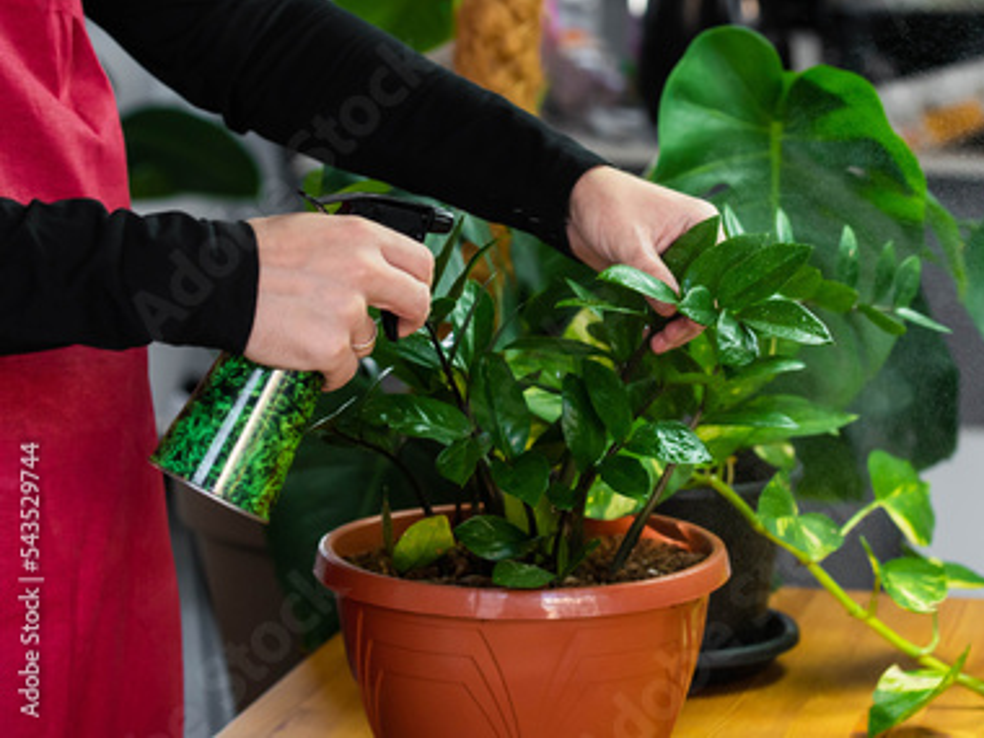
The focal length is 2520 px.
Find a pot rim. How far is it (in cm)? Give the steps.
Pixel: (519, 602)
Edge pixels: (317, 576), (726, 576)
Span in the image = 726 - 317 = 409 px
Physical span ≈ 23.0 cm
Depth = focal length * physical span / span in the image = 2520 * 23.0 / 409 = 141.7 cm
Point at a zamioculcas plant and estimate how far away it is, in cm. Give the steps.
Pixel: (583, 400)
Edge pixels: (402, 467), (822, 280)
Span in the image = sqrt((822 - 402)^2 + (467 - 280)^2) = 460 px
Physical span ≈ 26.7 cm
Depth = focal length * physical span / span in the image = 2520 * 26.7 / 460 = 146.3 cm
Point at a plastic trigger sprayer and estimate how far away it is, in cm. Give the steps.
Pixel: (268, 400)
Edge pixels: (200, 490), (407, 200)
Span in the image = sqrt((407 - 200)^2 + (490 - 200)^2) = 356 px
Physical span ≈ 19.7 cm
Depth = focal length * physical span / span in the image = 2520 * 19.7 / 356 = 139.4 cm
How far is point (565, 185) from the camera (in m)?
1.570
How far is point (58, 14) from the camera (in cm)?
150.2
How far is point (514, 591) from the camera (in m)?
1.403
